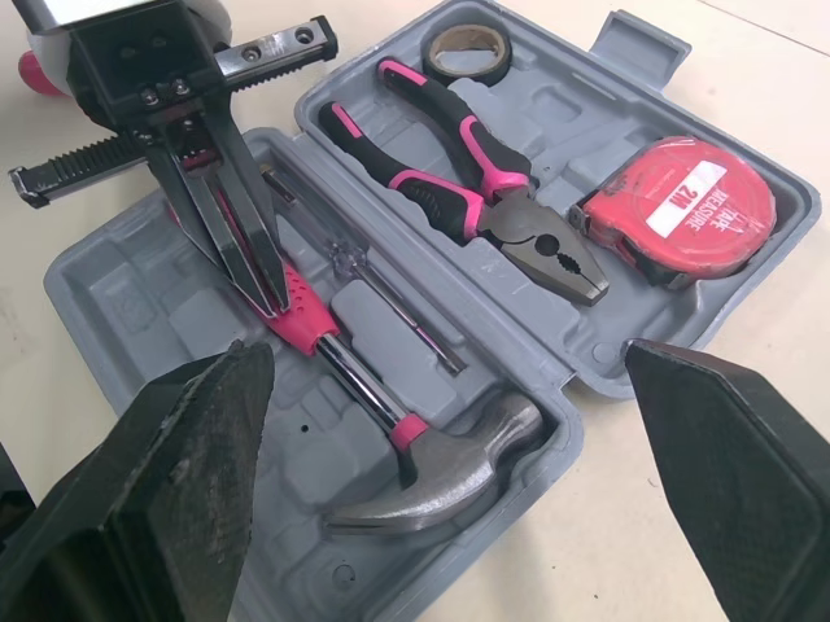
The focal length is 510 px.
A string stretched from the black tape roll at pixel (462, 38) to the red tape measure at pixel (687, 210) would measure 14.6 centimeters.
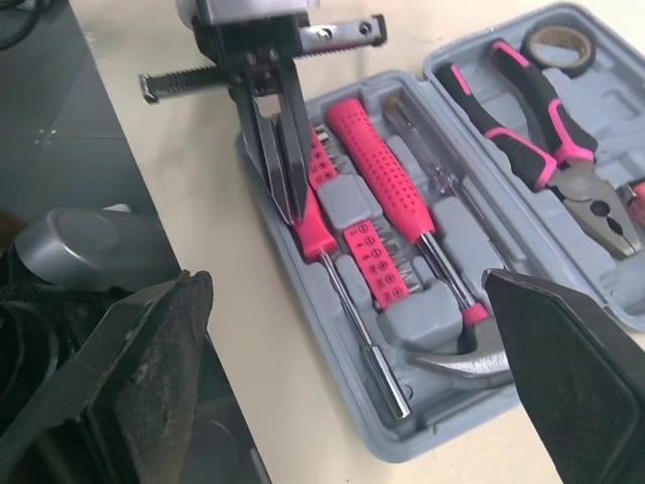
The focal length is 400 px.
A string stretched from the pink-handled screwdriver at pixel (318, 242) to the dimpled pink handle at pixel (388, 180) would measure 5.2 centimeters.
